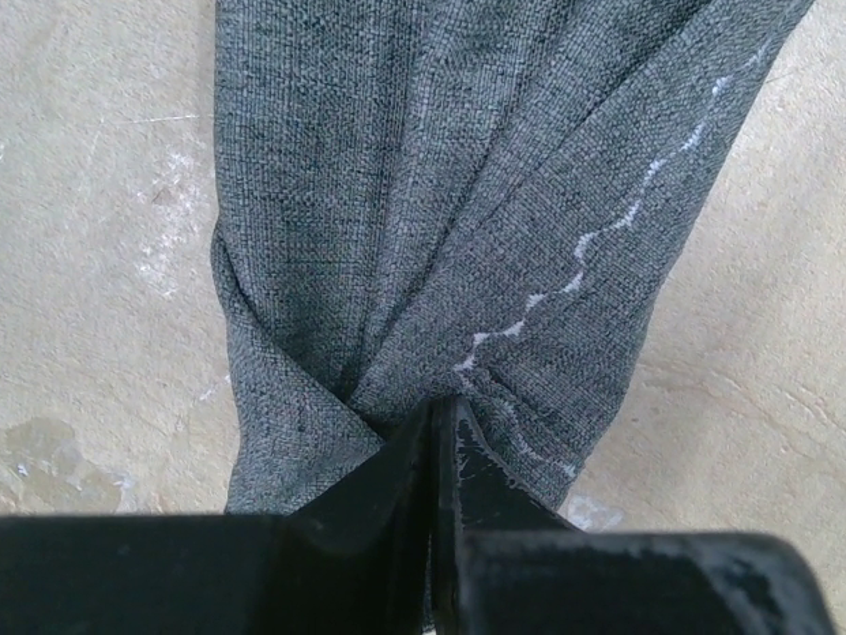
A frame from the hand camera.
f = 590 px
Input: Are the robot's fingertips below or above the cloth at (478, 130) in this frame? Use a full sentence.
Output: The robot's fingertips appear below the cloth at (478, 130) in the frame.
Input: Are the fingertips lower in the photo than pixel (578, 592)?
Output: No.
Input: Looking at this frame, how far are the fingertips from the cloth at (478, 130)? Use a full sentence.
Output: Measured from the fingertips, the cloth is 6.9 centimetres away.
